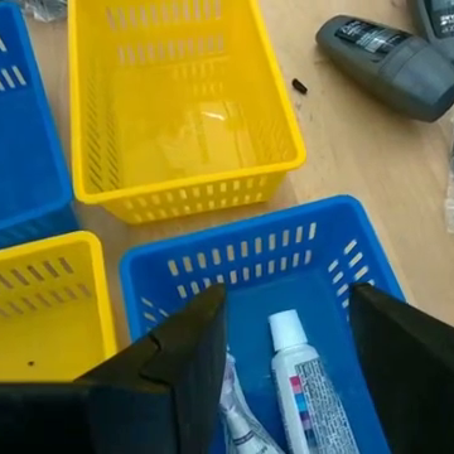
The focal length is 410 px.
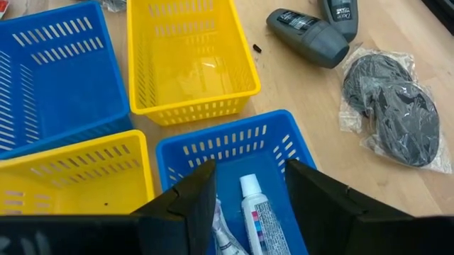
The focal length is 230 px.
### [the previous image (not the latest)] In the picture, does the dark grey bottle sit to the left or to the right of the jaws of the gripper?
right

